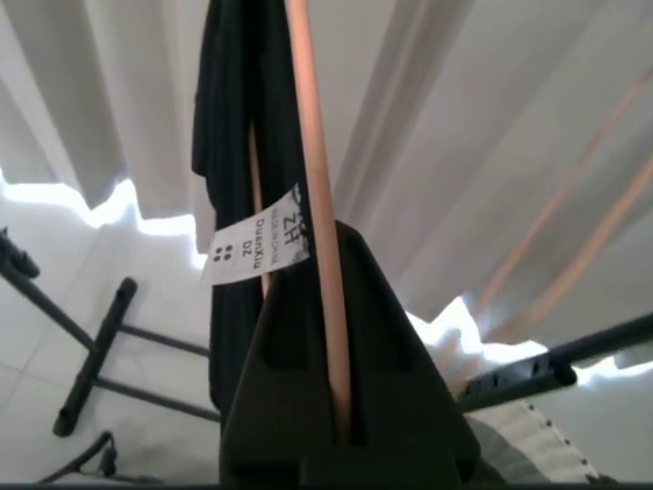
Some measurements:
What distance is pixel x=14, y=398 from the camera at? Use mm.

933 mm.

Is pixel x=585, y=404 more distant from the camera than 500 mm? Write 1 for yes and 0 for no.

1

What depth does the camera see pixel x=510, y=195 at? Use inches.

32.1 in.

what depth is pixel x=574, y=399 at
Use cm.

123.5 cm.

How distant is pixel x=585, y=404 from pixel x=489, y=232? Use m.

0.669 m.

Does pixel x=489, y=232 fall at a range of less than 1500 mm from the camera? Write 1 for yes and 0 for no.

1

